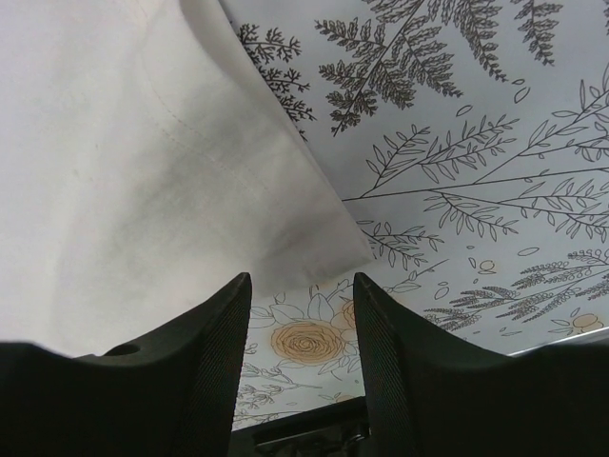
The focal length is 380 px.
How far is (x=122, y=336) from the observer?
197 mm

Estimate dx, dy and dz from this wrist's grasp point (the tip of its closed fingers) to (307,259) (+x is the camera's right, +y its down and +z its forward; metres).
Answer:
(0.003, -0.008, 0.010)

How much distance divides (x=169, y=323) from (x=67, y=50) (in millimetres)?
86

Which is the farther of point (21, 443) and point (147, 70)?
point (147, 70)

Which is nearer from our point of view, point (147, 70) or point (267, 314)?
point (147, 70)

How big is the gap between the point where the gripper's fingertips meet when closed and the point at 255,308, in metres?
0.044

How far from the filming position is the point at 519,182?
13.2 cm

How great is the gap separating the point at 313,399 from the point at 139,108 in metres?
0.196

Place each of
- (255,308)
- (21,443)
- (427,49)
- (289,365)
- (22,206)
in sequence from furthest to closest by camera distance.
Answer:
1. (289,365)
2. (255,308)
3. (22,206)
4. (427,49)
5. (21,443)

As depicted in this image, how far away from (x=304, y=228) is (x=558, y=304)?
0.125 meters

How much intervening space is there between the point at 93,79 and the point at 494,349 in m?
0.214

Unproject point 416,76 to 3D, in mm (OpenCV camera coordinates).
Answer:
(33, -46, 111)

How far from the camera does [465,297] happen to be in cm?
17.1

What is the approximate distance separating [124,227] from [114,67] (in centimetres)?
6.4

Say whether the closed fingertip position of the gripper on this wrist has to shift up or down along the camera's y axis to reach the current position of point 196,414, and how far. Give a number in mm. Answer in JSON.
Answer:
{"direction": "down", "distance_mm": 18}

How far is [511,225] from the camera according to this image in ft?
0.472

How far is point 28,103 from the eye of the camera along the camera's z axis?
0.120 m

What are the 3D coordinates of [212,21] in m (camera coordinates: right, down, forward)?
(-0.026, -0.059, 0.103)

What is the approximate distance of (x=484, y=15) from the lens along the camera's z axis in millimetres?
100

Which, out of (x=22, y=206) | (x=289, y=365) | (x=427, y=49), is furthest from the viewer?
(x=289, y=365)

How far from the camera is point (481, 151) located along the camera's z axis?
0.125 metres

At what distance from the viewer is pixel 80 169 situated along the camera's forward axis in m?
0.136

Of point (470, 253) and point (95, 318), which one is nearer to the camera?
point (470, 253)

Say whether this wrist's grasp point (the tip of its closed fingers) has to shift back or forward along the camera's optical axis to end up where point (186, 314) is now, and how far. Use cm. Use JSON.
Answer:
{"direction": "back", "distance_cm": 5.0}

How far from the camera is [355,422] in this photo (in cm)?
24.2

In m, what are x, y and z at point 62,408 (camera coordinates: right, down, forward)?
(-0.027, 0.019, 0.040)

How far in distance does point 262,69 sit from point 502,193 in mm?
95
